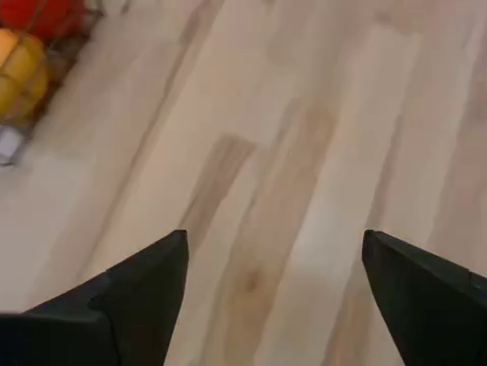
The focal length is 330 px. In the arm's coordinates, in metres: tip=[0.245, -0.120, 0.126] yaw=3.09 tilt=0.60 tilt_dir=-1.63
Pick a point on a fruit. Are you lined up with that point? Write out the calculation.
Fruit: at (13, 93)
Spot straight below the gripper: (262, 257)
Offset right in the picture: about -0.183 m
Offset up in the picture: about 0.119 m
Picture right, in the arm's axes = (cos(yaw), sin(yaw)) = (cos(3.09), sin(3.09)) = (-0.999, 0.052)
Picture up, in the arm's axes = (-sin(yaw), cos(yaw)) = (-0.052, -0.999)
Move = offset right * picture right + offset up * picture up = -0.183 * (-0.999, 0.052) + 0.119 * (-0.052, -0.999) = (0.177, -0.128) m
Goal = tip + move = (0.245, -0.120) + (0.177, -0.128) = (0.422, -0.248) m
Length of the move = sqrt(0.177^2 + (-0.128)^2) = 0.218 m
Lined up (within 0.02 m)? 0.218 >= 0.02, so no
